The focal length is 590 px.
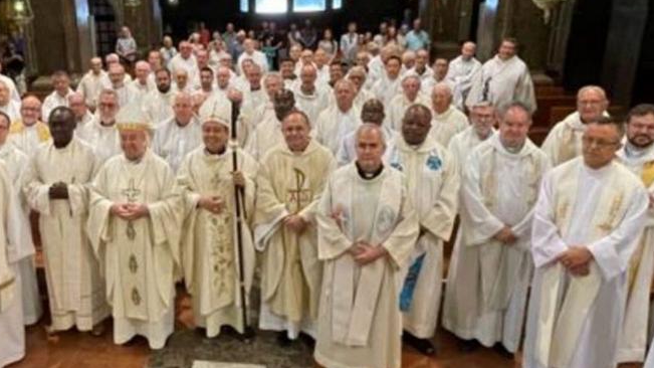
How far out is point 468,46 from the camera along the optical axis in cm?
1125

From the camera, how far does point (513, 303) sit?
16.9 ft

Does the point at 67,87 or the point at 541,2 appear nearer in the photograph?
the point at 541,2

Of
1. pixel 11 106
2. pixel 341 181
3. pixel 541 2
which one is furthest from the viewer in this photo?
pixel 11 106

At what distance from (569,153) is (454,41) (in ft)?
44.0

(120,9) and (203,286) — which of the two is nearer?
(203,286)

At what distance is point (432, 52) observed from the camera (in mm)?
19068

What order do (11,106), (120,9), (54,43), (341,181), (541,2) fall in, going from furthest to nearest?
(120,9) > (54,43) > (11,106) > (541,2) > (341,181)

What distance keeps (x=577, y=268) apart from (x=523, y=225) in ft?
2.77

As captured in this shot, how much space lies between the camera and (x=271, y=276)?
203 inches

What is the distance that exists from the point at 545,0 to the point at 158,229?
16.1ft

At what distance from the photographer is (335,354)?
187 inches

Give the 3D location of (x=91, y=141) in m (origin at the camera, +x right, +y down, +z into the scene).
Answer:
(-2.82, -0.51, 6.89)

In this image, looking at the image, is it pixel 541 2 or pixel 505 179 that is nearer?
pixel 505 179

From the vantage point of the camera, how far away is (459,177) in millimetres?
5098

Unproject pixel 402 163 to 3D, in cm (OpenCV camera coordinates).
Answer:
(61, -16, 505)

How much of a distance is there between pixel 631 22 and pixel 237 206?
14.4 metres

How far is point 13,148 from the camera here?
530 cm

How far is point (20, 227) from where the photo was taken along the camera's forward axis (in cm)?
459

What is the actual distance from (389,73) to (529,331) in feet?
23.2

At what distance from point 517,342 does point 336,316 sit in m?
1.71

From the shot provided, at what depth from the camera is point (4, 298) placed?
4404mm

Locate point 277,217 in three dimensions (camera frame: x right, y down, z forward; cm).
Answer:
(-42, 29, 489)
